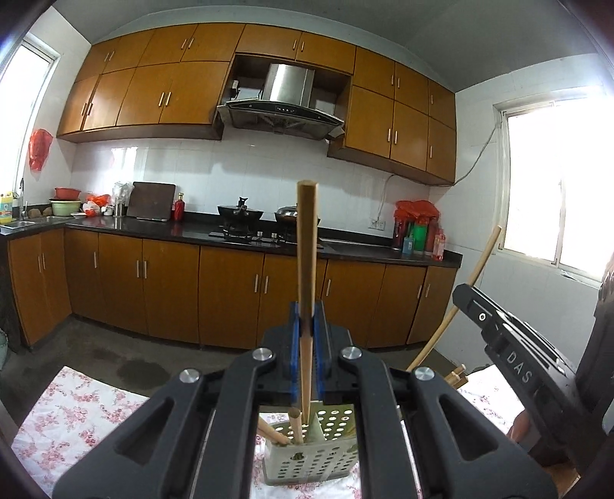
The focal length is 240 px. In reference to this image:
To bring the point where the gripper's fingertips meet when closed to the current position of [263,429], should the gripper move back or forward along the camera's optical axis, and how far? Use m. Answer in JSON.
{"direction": "forward", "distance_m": 0.019}

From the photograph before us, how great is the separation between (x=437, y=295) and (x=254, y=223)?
59.47 inches

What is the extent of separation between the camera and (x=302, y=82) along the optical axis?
55.00 inches

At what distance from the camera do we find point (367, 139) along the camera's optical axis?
60.08 inches

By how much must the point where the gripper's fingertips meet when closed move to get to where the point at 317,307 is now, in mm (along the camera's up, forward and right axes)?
(7, -19, 6)

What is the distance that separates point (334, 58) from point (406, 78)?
66.0 cm

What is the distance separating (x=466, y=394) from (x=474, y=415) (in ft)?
2.017

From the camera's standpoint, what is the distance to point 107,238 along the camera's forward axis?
108.8 cm

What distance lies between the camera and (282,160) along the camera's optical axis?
178.9cm

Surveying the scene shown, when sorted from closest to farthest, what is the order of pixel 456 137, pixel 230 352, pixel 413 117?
pixel 230 352, pixel 413 117, pixel 456 137

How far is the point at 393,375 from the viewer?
7.1 centimetres

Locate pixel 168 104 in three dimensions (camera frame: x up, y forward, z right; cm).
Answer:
(100.1, 118.5, -94.1)

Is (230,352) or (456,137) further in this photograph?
(456,137)

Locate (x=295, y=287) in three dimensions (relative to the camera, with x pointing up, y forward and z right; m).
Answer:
(-0.221, 1.401, -0.061)

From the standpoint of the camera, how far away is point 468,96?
1439mm

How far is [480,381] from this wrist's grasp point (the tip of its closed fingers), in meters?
0.692

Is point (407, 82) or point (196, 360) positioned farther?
point (407, 82)

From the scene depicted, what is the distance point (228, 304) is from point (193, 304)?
21.8 cm

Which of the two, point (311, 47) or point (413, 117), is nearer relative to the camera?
point (311, 47)

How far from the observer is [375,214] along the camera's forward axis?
203.1 cm

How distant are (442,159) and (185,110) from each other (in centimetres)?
204.3

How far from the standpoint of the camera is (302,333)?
0.359ft

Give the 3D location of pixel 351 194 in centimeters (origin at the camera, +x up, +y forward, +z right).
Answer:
(48.1, 195.7, 39.1)

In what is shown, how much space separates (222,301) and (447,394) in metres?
1.400

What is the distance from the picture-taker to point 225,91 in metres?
1.323

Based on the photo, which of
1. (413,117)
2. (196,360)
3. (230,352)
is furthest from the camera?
(413,117)

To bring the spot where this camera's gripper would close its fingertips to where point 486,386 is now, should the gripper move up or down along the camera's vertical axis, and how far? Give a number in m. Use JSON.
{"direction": "down", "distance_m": 0.349}
